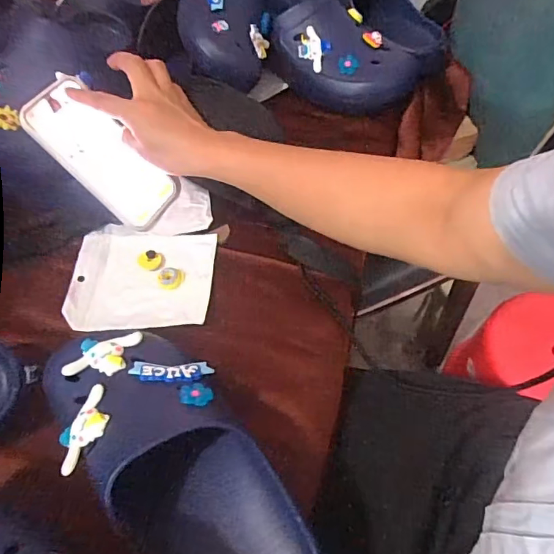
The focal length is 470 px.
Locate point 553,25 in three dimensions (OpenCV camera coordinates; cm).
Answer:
(29.7, -27.0, 50.5)

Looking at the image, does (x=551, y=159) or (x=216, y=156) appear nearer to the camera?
(x=551, y=159)

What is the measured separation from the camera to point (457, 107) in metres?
0.644

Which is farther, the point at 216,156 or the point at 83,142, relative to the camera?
the point at 83,142

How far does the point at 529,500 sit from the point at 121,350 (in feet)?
0.988

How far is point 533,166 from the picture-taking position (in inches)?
12.07

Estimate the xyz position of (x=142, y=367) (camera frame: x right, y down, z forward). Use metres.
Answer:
(-0.107, 0.072, 0.373)

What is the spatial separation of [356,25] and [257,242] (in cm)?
33.9

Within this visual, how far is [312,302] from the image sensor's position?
0.471 m

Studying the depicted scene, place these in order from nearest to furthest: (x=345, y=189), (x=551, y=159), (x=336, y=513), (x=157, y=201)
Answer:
(x=551, y=159) → (x=336, y=513) → (x=345, y=189) → (x=157, y=201)

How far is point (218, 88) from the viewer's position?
0.600 m

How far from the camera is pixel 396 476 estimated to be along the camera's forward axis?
391 mm

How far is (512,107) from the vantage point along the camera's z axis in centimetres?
59.1

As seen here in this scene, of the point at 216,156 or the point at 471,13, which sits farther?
the point at 471,13

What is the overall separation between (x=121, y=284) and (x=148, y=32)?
38.3 centimetres

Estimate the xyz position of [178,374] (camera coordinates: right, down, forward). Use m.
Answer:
(-0.079, 0.078, 0.374)

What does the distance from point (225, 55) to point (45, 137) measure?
24.2cm

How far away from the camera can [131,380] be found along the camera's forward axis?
37.1cm

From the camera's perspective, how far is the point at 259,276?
1.612ft

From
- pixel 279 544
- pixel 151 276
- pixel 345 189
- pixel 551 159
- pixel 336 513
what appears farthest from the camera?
pixel 151 276

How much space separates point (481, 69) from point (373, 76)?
5.98 inches

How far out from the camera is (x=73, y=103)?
48.9 centimetres

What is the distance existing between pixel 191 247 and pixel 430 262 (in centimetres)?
25.1
